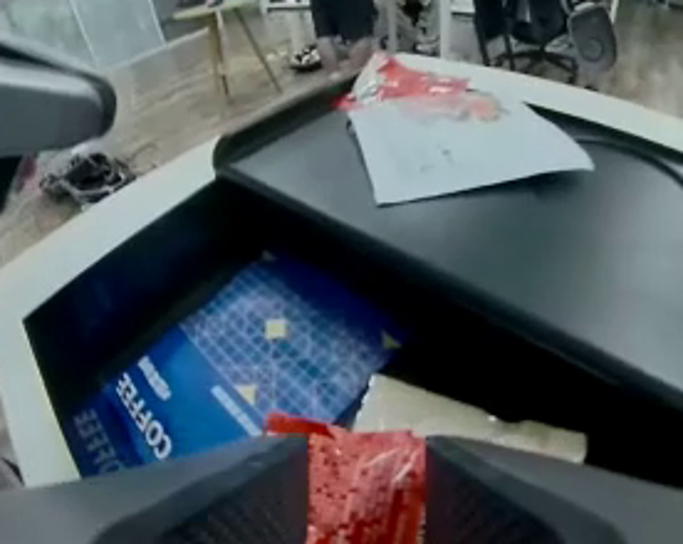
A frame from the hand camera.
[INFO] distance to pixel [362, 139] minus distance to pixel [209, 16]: -78 inches
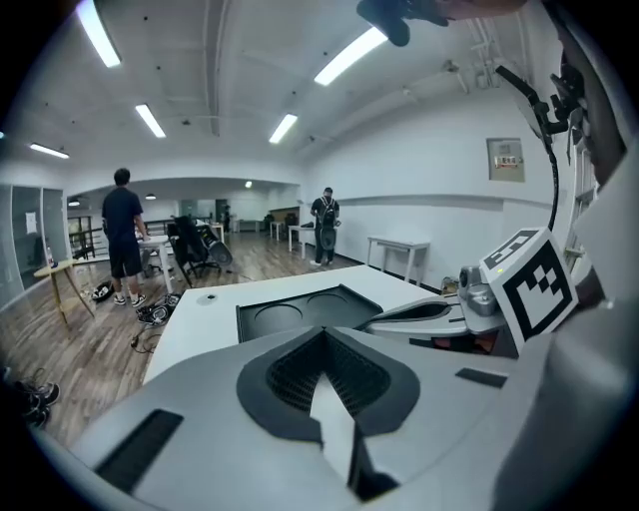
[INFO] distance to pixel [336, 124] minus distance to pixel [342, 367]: 105 inches
